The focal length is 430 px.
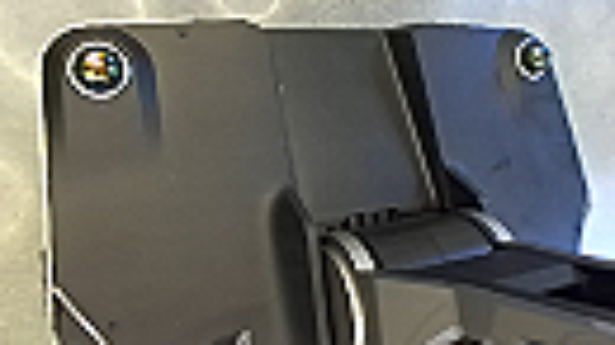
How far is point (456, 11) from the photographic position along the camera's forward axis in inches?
36.98

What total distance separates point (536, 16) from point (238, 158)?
934 millimetres

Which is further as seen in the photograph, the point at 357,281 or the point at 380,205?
the point at 380,205

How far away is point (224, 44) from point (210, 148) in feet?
0.379

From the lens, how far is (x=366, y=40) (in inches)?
22.61

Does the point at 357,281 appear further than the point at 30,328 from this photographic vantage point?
No

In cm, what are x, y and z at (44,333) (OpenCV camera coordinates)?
(-39.3, 24.1, 64.9)

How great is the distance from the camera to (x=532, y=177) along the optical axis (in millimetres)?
563

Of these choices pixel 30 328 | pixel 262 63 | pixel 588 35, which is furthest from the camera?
pixel 588 35

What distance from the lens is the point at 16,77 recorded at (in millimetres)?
640

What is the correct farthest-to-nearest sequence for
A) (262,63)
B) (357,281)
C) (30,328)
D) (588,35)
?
1. (588,35)
2. (30,328)
3. (262,63)
4. (357,281)

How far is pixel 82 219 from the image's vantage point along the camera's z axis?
388mm

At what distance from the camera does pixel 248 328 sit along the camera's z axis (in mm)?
404

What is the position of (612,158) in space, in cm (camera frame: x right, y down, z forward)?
(77.8, -3.7, 109.3)

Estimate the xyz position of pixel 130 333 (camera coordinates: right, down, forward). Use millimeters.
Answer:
(-155, 141, 380)

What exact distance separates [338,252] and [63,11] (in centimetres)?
59.2

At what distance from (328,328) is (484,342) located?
0.488 feet

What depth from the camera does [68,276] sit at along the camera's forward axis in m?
0.376

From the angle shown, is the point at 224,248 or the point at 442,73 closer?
the point at 224,248

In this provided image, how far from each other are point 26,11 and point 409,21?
0.690m

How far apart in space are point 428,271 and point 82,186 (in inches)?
12.37

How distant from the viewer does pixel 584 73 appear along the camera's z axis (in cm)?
107.0

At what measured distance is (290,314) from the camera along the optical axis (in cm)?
40.5
